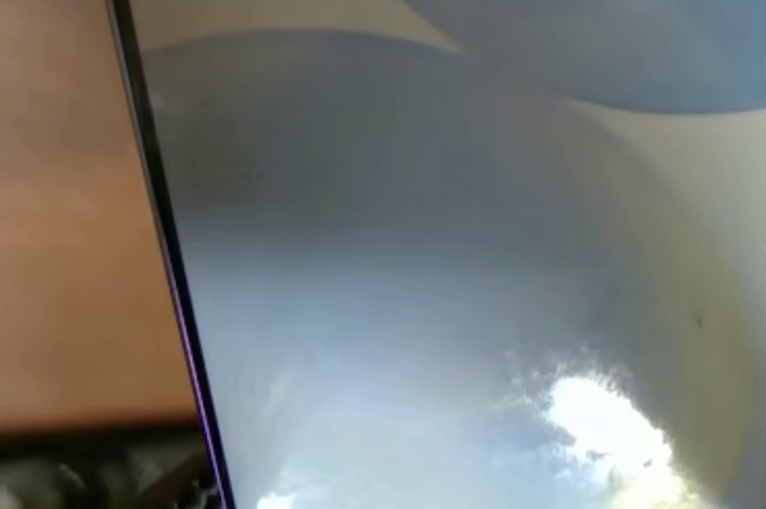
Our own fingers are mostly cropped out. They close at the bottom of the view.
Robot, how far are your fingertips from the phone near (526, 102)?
~57 mm
